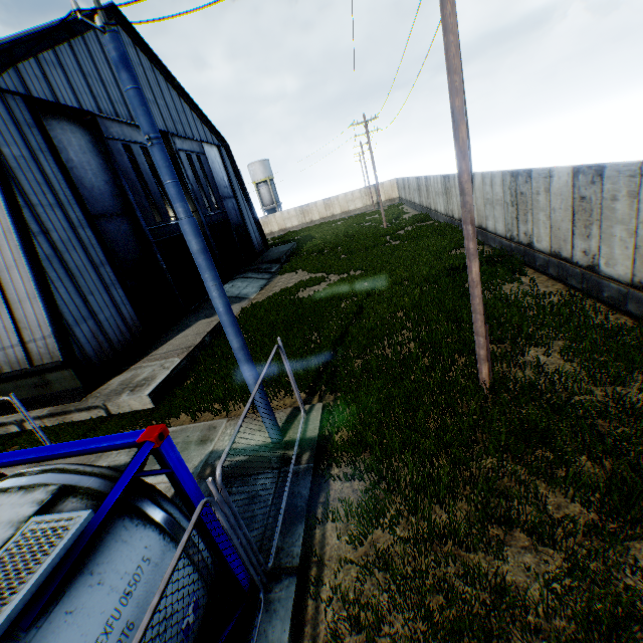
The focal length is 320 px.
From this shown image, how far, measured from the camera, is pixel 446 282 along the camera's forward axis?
43.9 feet

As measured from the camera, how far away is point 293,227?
180ft

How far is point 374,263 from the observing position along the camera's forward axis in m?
19.1

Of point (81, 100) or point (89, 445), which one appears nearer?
point (89, 445)

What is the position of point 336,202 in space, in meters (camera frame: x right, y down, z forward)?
(2.39, -19.50, 52.66)

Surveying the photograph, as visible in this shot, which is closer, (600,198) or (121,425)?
(600,198)

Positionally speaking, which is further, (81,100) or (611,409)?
(81,100)

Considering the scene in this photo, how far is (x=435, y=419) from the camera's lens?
6785 millimetres

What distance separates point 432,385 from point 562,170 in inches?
317

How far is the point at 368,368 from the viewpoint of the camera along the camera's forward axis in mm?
9281

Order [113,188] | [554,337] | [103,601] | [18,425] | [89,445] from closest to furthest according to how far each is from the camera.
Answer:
[103,601], [89,445], [554,337], [18,425], [113,188]

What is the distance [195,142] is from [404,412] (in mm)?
26331

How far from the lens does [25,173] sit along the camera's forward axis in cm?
1159

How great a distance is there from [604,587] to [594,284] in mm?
8395

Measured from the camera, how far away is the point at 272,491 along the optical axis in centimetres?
619

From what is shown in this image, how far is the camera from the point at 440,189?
24594 millimetres

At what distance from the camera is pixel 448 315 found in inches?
424

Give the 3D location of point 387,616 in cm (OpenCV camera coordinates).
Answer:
(85, 379, 413)

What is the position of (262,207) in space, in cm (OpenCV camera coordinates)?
(-1095, -2124, 5988)

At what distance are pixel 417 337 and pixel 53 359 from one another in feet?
41.2

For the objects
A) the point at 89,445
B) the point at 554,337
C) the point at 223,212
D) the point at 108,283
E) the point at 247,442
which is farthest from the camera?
the point at 223,212

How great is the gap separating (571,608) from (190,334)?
49.0 ft

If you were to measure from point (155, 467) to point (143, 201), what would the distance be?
1491 cm
